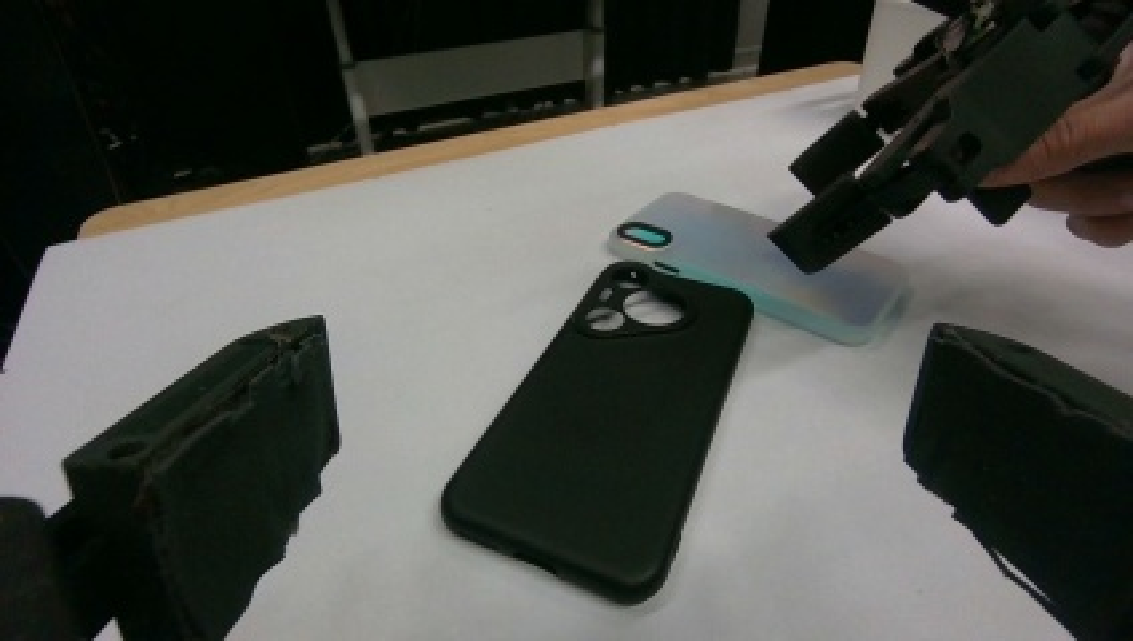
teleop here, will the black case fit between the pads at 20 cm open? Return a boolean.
True
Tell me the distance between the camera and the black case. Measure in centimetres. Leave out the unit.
21.5
